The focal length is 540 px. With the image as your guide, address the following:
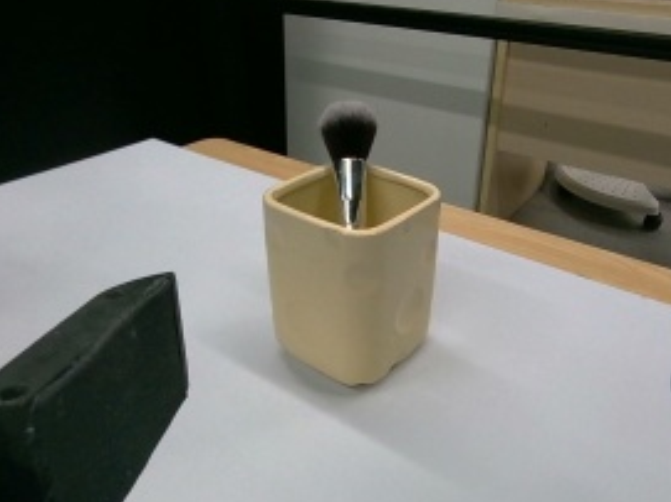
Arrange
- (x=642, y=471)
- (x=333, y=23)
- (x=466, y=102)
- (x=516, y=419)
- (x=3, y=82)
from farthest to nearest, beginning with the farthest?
(x=333, y=23) > (x=466, y=102) > (x=3, y=82) > (x=516, y=419) > (x=642, y=471)

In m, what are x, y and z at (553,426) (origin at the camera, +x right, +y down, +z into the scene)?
(0.122, 0.099, 0.289)

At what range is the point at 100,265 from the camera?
17.80 inches

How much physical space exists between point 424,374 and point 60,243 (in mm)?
341

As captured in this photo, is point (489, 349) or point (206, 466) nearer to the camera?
point (206, 466)

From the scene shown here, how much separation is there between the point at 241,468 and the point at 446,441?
108 mm

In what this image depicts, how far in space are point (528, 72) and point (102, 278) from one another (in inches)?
50.26

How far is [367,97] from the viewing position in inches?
67.51

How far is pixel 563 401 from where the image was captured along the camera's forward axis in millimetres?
305

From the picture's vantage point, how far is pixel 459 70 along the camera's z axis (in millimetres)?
1486

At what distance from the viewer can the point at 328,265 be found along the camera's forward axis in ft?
0.91

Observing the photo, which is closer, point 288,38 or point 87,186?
point 87,186

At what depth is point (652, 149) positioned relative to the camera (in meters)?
1.27

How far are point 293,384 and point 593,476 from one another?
0.566ft

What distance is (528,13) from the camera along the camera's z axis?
1296mm

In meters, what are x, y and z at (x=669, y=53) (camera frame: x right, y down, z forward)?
(0.595, -0.353, 0.906)

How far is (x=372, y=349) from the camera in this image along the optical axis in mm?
301

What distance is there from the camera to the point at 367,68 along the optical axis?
1.67 meters

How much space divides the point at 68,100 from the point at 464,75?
3.455 ft

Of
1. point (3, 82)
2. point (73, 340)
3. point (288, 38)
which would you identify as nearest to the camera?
point (73, 340)

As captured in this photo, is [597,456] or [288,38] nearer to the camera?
[597,456]

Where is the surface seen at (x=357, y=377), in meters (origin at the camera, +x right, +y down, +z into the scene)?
(0.014, 0.073, 0.309)

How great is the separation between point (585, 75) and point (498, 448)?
50.30 inches
